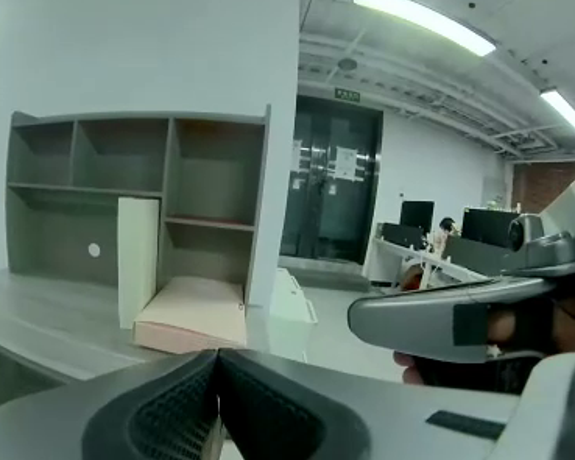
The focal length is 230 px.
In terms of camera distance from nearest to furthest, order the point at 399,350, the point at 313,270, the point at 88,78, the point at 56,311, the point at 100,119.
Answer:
the point at 399,350 → the point at 56,311 → the point at 100,119 → the point at 88,78 → the point at 313,270

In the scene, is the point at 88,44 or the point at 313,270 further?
the point at 313,270

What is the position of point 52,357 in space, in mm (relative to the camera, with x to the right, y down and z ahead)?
(-432, 257, 265)

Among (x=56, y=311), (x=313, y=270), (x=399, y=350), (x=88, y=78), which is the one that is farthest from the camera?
(x=313, y=270)

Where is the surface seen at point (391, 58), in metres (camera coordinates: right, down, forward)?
(1.261, -1.843, 2.349)

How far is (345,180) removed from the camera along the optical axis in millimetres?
3831

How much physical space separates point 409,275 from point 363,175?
5.584 feet

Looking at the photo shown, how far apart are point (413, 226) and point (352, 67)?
2003 mm

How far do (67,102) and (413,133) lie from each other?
463.4cm

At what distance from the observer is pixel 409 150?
3.948 m

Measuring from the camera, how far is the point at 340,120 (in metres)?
3.675

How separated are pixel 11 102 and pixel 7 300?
0.803 m

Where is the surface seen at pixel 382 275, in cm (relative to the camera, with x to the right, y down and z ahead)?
(161.6, 73.5, 403.8)

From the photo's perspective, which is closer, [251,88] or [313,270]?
[251,88]

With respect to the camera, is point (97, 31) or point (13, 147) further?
point (97, 31)

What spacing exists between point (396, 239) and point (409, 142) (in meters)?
1.742

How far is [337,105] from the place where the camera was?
11.902 feet

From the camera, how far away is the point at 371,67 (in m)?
2.757

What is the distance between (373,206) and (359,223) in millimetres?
352

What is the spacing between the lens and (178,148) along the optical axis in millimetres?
604

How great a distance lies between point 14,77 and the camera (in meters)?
0.426

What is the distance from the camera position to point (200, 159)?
0.660 meters

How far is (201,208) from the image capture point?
0.681m
